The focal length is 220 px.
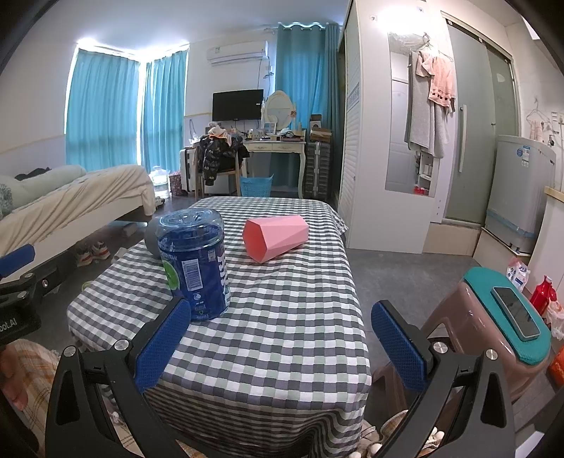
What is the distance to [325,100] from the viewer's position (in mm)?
2377

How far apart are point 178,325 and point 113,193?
1659 millimetres

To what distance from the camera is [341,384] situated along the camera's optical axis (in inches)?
5.89

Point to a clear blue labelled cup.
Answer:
(193, 263)

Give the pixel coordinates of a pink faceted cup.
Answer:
(275, 237)

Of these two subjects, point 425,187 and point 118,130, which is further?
point 118,130

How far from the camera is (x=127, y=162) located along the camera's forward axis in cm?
280.4

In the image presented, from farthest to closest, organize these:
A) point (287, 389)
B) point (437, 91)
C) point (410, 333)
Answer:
point (437, 91) > point (287, 389) > point (410, 333)

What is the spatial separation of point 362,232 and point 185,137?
115.78 inches

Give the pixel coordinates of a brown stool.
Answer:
(494, 338)

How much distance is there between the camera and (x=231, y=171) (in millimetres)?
2028

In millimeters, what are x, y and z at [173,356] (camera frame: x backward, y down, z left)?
(-166, 114, 103)

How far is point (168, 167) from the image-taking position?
318.2 cm

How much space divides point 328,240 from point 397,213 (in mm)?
1168

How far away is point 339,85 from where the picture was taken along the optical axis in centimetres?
220.1

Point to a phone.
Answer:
(515, 311)

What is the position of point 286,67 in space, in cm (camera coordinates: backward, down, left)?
(-225.6, -226.5, -5.4)

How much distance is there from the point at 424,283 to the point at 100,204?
217.4cm

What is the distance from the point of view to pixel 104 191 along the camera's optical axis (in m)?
1.122

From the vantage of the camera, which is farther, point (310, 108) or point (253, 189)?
point (310, 108)

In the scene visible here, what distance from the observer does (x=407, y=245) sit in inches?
55.51
